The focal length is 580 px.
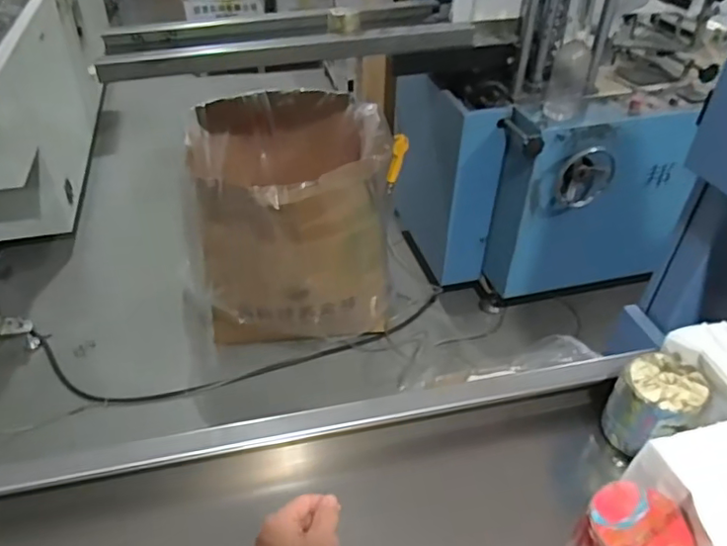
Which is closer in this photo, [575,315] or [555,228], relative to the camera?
[555,228]

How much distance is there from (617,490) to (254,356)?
4.666 ft

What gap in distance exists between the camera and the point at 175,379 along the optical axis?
2.17 metres

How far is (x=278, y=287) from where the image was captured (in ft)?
5.77

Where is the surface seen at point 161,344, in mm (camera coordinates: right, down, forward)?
(-779, 276, 2170)

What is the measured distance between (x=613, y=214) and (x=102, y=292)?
72.02 inches

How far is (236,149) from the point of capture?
202.5 centimetres

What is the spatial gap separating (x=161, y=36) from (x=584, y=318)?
170.0 centimetres

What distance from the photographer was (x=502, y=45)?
1685 mm

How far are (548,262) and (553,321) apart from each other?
0.37 meters

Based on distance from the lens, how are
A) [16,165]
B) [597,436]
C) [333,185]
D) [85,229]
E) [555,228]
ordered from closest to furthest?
1. [597,436]
2. [333,185]
3. [555,228]
4. [16,165]
5. [85,229]

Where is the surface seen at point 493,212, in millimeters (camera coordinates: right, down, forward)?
(430, -200, 1958)

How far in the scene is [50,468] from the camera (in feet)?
2.30

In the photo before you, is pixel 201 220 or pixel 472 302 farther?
pixel 472 302

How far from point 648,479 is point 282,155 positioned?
1.76 meters

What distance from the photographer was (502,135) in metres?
1.76

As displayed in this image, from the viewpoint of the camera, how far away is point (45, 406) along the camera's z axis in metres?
1.80

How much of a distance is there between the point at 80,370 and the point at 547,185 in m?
1.67

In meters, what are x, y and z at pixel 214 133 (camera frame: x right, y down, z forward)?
(-0.510, -0.477, 1.972)

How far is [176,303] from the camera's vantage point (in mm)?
2222

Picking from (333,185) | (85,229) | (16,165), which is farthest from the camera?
(85,229)

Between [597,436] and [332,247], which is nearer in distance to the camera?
[597,436]

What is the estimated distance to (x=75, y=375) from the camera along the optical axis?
1968 millimetres
